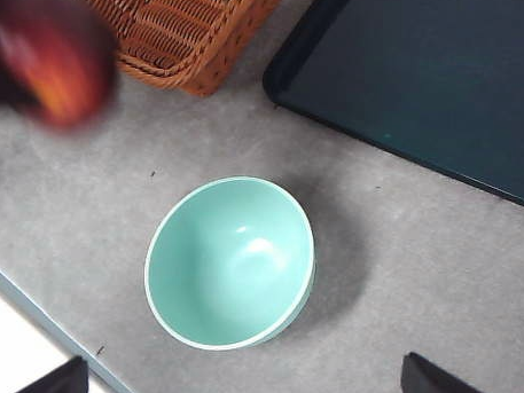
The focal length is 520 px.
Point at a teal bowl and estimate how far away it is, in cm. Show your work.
Pixel: (229, 268)
Opposite edges: (229, 178), (229, 348)
Span in pixels = 348 − 178 = 170 px
Physical span ≈ 12.0 cm
Depth = focal length × physical span ÷ span in pixels = 520 × 12.0 ÷ 170 = 36.7 cm
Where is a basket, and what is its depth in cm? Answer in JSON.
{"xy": [184, 37], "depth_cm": 49.2}
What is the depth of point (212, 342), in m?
0.329
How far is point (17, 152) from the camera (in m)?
0.534
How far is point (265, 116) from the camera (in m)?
0.435
